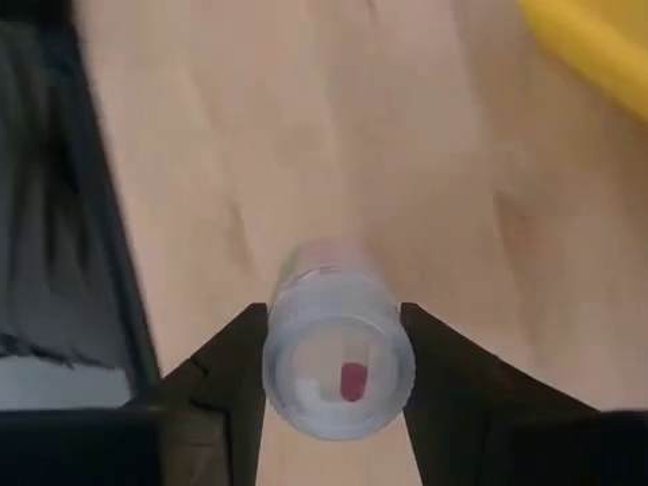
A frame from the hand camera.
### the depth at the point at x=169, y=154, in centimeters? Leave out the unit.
18.7

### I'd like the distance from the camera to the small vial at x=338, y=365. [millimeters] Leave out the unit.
87

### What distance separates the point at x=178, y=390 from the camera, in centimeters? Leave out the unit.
6.1

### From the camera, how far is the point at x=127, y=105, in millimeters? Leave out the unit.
190

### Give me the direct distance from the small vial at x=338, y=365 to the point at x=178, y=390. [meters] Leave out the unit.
0.035

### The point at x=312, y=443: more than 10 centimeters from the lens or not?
Yes

